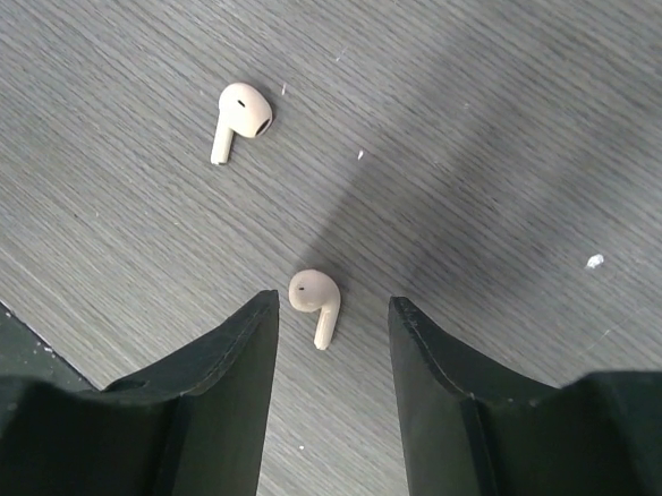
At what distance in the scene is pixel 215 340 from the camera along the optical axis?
0.329ft

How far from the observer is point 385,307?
0.158 metres

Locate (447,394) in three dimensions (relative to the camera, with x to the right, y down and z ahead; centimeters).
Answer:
(1.8, 2.2, 6.6)

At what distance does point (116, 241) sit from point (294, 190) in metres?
0.088

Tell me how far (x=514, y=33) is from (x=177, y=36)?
11.3cm

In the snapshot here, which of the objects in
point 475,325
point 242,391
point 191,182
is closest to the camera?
point 242,391

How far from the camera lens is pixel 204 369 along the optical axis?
83 millimetres

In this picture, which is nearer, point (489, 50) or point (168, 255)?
point (489, 50)

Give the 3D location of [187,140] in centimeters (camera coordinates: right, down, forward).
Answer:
(-5.4, -4.0, 16.8)

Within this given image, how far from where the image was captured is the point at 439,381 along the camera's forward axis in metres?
0.075

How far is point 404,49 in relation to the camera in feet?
0.444

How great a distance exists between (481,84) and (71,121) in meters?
0.160

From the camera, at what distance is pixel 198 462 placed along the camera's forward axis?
2.70 inches

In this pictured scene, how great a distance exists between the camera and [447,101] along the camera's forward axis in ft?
0.442

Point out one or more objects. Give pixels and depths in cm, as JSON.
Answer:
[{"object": "table", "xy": [519, 118], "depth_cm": 12.9}]

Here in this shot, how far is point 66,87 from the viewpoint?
0.181 metres

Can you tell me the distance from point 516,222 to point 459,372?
2.85 inches

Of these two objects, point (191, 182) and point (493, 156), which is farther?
point (191, 182)
